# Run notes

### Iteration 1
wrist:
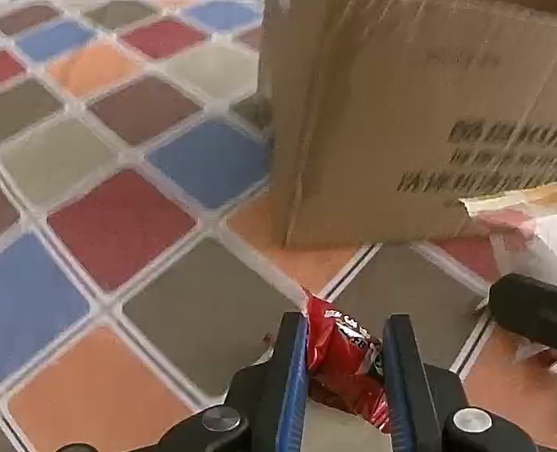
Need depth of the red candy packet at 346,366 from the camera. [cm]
11.6
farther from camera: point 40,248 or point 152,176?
point 152,176
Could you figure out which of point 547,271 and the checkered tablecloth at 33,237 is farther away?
checkered tablecloth at 33,237

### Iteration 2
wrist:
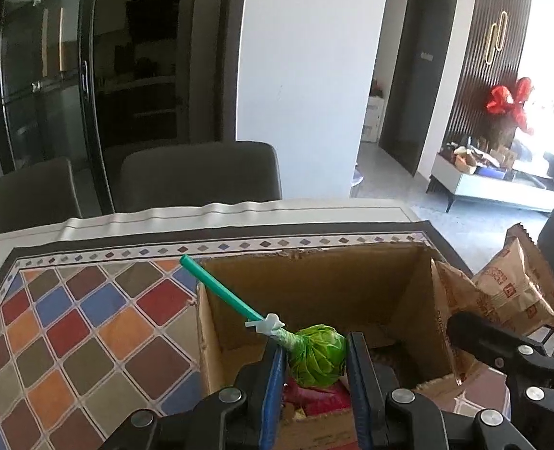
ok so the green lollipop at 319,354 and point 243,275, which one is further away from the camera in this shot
point 243,275
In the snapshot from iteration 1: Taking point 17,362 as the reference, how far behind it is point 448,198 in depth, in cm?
3.6
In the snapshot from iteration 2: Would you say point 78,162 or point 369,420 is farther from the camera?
point 78,162
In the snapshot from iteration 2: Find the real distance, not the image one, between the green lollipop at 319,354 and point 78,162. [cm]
170.2
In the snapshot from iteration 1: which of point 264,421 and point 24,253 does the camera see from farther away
point 24,253
